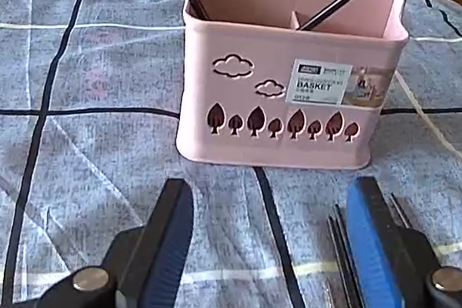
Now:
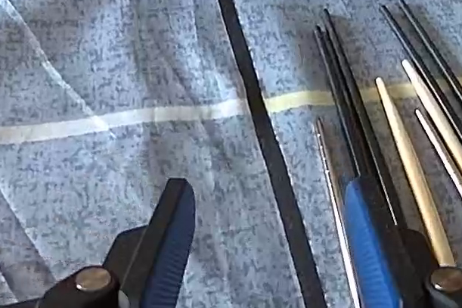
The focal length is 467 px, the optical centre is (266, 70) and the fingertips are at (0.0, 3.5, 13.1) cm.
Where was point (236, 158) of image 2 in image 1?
[274, 303]
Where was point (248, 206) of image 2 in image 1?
out of view
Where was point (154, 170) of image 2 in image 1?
out of view
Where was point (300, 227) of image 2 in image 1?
out of view
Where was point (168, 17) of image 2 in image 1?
[229, 209]
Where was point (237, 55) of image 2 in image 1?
[275, 237]
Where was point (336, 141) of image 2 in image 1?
[339, 294]
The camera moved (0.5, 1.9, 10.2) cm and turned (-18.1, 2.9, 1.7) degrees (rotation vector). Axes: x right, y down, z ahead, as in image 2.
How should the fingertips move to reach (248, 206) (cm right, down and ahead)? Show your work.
Match in image 1: out of view, so can't triangulate
Estimated depth ~ 14.8 cm
Right of the camera = (x - centre x) * depth / focal length = (248 - 266) * 14.8 / 467 = -0.6 cm
Down from the camera = (y - centre y) * depth / focal length = (206 - 70) * 14.8 / 467 = 4.3 cm
Offset = (right, down, depth) - fingertips = (-0.6, 4.3, 14.8) - (0.0, 3.5, 13.1) = (-0.6, 0.8, 1.7) cm
Between the fingers? maybe
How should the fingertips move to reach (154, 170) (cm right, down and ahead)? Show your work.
Match in image 1: out of view, so can't triangulate
Estimated depth ~ 14.9 cm
Right of the camera ~ -3.7 cm
Down from the camera ~ 3.3 cm
Offset = (right, down, depth) - fingertips = (-3.7, 3.3, 14.9) - (0.0, 3.5, 13.1) = (-3.7, -0.2, 1.8) cm
Between the fingers? no
